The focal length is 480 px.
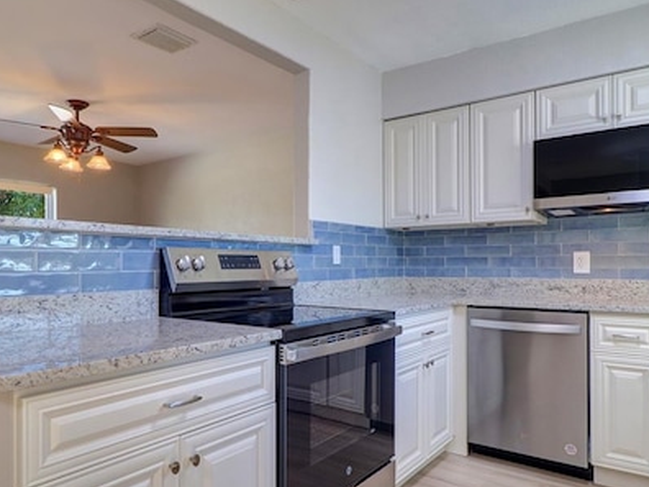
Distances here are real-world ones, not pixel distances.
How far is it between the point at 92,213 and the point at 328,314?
17.8 ft

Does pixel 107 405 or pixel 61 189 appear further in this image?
pixel 61 189

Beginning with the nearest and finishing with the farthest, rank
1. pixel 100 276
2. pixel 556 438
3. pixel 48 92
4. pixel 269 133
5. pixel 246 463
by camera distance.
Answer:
pixel 246 463
pixel 100 276
pixel 556 438
pixel 48 92
pixel 269 133

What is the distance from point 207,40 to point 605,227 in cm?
264

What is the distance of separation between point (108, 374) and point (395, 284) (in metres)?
2.66

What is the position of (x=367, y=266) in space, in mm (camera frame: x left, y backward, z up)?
(-286, -3223, -160)

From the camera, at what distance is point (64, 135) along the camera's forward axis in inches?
148

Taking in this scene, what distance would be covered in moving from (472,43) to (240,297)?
84.2 inches

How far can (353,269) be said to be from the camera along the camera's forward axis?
305 cm

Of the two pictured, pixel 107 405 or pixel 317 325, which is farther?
pixel 317 325

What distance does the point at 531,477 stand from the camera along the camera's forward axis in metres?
2.46

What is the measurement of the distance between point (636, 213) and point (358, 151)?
64.6 inches

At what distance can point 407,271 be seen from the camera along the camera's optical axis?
358cm

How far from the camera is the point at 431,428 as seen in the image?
247cm

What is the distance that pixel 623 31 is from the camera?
266 centimetres

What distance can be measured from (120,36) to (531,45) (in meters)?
2.46

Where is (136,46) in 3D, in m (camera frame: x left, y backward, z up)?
(1.21, -3.06, 1.26)

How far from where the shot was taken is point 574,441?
2427mm

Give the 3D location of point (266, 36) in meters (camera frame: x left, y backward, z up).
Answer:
(0.30, -2.47, 1.05)

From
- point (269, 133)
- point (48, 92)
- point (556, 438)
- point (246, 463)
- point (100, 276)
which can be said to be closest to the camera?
point (246, 463)

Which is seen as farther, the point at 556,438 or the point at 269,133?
the point at 269,133

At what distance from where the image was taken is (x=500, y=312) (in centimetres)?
262

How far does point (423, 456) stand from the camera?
2381mm
